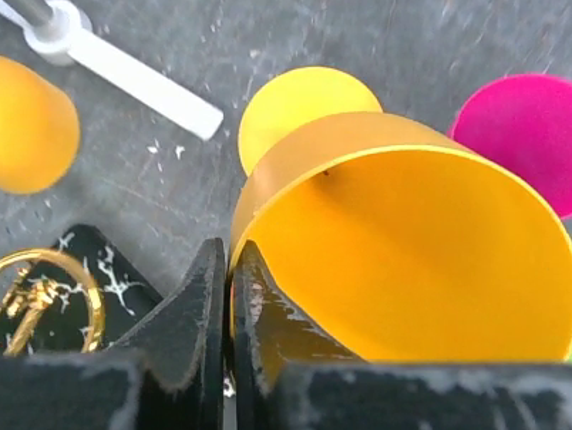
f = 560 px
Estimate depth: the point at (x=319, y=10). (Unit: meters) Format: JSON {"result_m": 0.492}
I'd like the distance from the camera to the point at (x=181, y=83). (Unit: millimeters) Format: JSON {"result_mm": 497}
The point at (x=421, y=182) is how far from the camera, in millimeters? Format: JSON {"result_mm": 186}
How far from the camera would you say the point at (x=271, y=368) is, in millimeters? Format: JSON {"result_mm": 70}
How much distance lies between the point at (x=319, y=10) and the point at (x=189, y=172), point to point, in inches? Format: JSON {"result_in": 7.3}
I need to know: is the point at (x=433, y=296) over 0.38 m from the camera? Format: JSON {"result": false}
